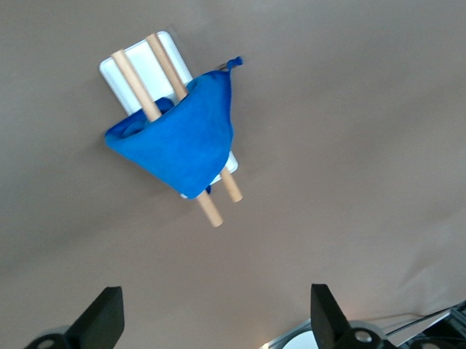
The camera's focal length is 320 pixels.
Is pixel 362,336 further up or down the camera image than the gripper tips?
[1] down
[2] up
1
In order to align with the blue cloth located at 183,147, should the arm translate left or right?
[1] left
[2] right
1
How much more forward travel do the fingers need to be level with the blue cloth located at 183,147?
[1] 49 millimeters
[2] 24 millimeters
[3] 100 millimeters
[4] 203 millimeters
4
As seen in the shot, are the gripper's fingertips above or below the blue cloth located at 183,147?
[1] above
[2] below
2
